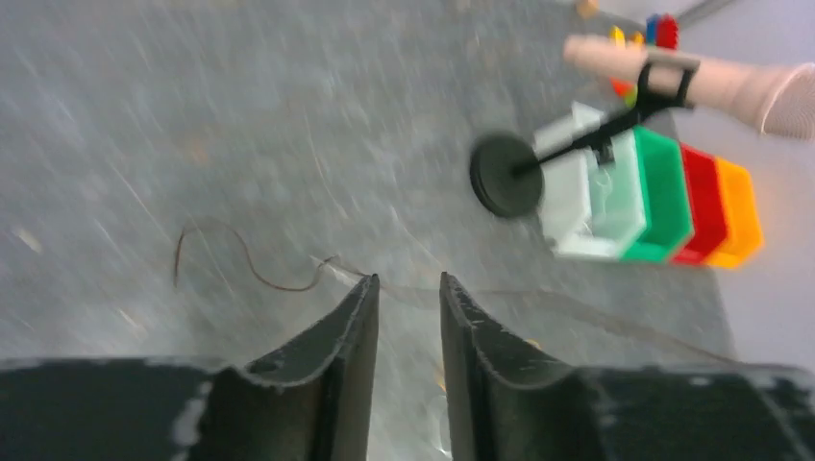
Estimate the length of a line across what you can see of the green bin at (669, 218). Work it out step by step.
True size ≈ 18.6 cm
Opposite edges: (655, 261), (667, 137)
Size in pixels = √((667 − 655)² + (261 − 137)²) = 125 px
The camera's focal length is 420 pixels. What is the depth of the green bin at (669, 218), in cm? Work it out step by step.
Distance = focal length × true size ÷ size in pixels = 420 × 18.6 ÷ 125 = 62.5 cm
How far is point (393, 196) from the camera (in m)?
0.441
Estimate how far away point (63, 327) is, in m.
0.285
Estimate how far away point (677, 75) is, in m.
0.330
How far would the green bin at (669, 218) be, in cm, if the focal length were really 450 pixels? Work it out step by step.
Distance = focal length × true size ÷ size in pixels = 450 × 18.6 ÷ 125 = 67.0 cm
